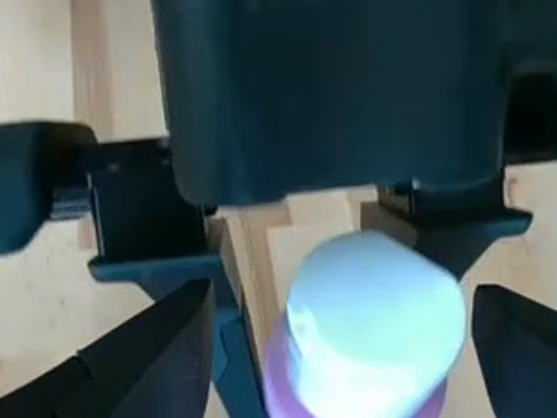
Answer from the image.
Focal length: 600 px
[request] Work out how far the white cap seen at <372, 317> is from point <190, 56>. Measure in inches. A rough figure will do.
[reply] 2 in.
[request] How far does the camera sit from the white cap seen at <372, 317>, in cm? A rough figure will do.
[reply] 9 cm.
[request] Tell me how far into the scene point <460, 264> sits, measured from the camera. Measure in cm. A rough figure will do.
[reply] 14 cm.
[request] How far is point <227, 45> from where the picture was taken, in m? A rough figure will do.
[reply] 0.07 m.
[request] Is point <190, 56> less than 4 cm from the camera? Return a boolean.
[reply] False
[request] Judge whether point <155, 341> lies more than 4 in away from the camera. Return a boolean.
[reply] False
